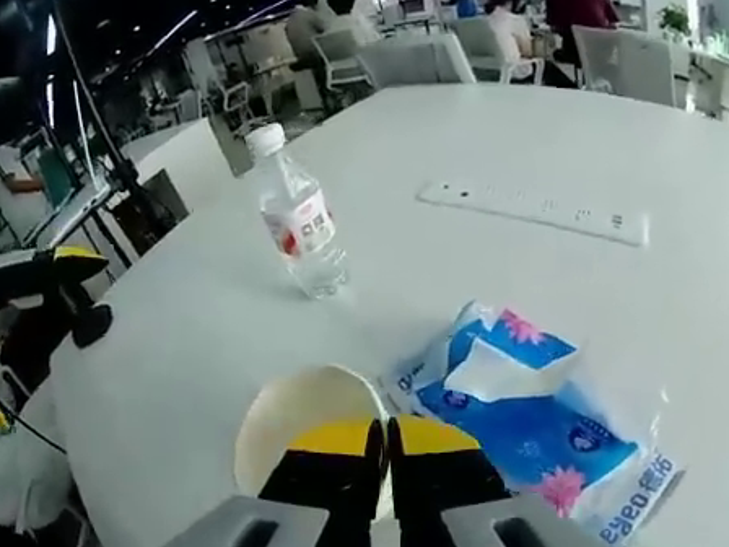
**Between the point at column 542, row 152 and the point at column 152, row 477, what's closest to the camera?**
the point at column 152, row 477

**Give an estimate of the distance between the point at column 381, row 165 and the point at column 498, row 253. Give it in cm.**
30.1cm

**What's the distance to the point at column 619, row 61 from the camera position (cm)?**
86.1cm

